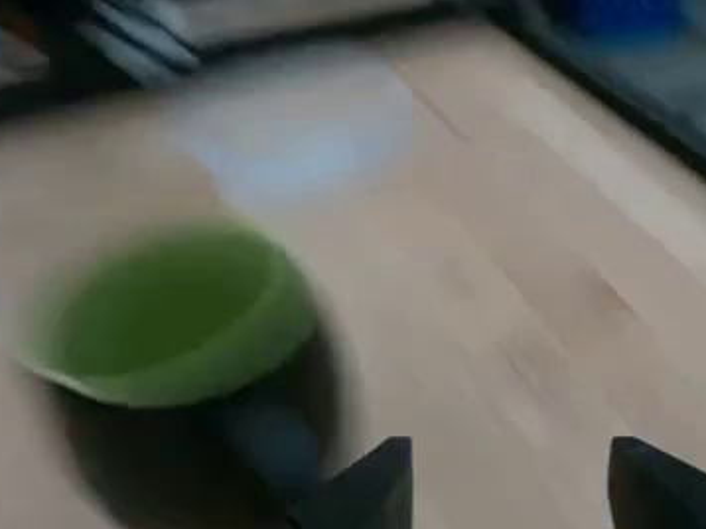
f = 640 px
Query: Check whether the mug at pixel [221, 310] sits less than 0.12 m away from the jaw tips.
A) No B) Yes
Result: A
